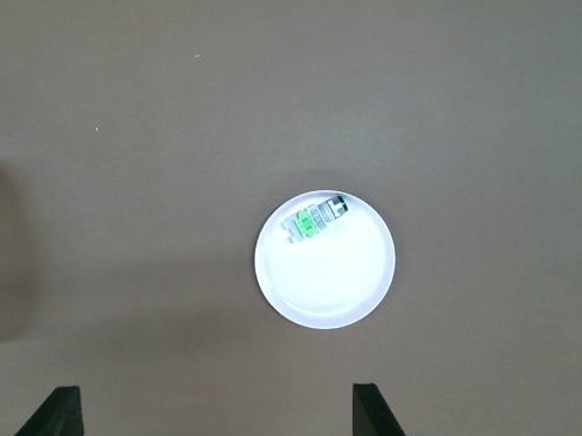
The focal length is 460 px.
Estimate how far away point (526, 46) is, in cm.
59.3
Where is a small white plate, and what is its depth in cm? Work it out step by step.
Pixel: (324, 283)
Edges: (255, 259), (394, 259)
Size in the image = 394 - 255 = 139 px
Physical size ≈ 18.5 cm
Distance from the camera = focal length * physical size / size in the image = 460 * 18.5 / 139 = 61.2 cm
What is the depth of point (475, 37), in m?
0.595
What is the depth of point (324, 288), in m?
0.623
